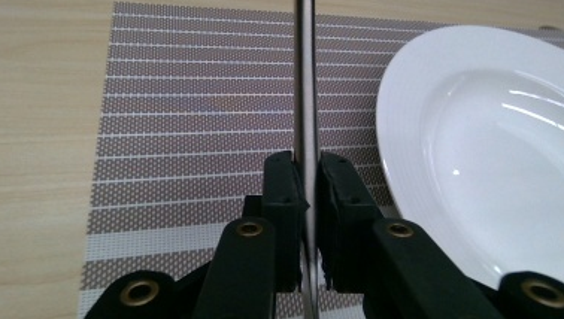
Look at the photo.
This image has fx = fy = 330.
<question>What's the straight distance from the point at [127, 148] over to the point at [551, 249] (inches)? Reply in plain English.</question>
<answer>Just about 9.1 inches.</answer>
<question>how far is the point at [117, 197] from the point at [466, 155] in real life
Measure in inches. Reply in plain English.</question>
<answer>~7.6 inches</answer>
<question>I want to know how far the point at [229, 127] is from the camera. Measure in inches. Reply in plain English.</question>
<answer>Roughly 7.0 inches from the viewpoint.</answer>
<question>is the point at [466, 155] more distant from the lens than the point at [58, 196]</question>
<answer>yes</answer>
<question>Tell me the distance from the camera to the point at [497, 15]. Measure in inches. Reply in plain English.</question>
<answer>Maybe 11.6 inches.</answer>
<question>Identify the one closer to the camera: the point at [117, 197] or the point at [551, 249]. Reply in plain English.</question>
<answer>The point at [117, 197] is closest.</answer>
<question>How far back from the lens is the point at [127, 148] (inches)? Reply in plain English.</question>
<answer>The depth is 6.3 inches.</answer>
